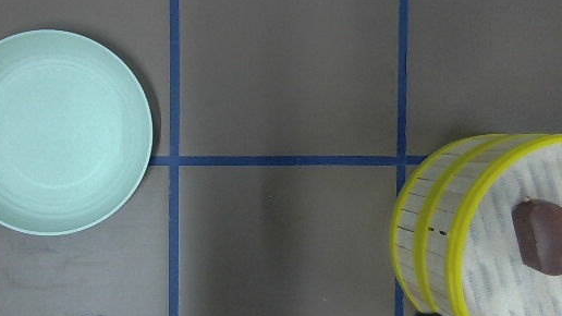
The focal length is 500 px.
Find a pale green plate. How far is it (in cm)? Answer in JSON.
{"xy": [50, 124], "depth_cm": 51.6}
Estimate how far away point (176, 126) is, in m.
0.53
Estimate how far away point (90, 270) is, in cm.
52.5
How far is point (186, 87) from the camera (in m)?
0.53
